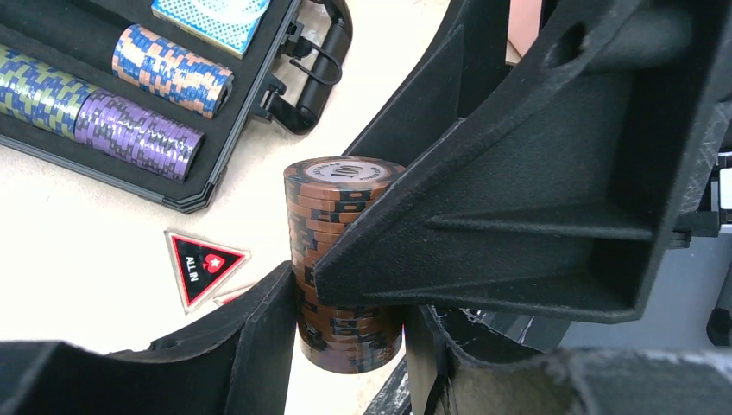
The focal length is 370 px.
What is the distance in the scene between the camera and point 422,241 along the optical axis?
0.296ft

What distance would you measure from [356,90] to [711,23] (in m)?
0.33

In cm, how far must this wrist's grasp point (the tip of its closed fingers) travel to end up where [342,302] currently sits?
5.0

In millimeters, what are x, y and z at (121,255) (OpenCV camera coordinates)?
(-195, 36, 288)

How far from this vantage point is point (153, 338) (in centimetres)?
29.1

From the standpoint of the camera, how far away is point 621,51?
0.07 metres

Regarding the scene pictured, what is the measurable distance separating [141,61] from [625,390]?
0.29 m

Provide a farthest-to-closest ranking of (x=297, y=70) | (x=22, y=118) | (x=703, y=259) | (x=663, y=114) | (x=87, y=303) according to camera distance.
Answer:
(x=703, y=259) → (x=297, y=70) → (x=87, y=303) → (x=22, y=118) → (x=663, y=114)

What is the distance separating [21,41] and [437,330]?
1.016ft

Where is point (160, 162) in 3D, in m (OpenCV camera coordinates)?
(-0.141, -0.031, 0.247)

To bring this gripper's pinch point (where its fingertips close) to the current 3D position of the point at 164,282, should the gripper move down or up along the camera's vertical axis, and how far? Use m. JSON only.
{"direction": "down", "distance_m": 0.034}

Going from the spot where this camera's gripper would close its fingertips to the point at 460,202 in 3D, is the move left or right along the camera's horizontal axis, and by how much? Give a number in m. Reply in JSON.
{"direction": "right", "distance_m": 0.028}

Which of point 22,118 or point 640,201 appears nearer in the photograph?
point 640,201

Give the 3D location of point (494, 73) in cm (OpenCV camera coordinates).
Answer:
(4.7, -5.1, 14.1)

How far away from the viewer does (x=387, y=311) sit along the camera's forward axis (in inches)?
4.81

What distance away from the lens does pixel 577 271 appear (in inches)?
3.79

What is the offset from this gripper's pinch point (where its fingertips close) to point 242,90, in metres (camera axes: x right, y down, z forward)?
(-0.089, -0.114, 0.133)

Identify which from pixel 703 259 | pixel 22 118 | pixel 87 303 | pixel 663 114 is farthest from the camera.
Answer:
pixel 703 259

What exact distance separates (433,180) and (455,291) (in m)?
0.03

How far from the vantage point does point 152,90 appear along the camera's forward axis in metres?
0.26

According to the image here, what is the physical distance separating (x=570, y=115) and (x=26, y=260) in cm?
35.2

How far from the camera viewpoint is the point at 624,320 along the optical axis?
85 millimetres

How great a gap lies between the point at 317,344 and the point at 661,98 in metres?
0.11

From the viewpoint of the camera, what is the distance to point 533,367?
1.60 inches

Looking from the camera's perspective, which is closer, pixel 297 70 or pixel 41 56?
pixel 41 56

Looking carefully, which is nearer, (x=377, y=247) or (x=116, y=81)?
(x=377, y=247)

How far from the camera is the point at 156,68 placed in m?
0.25
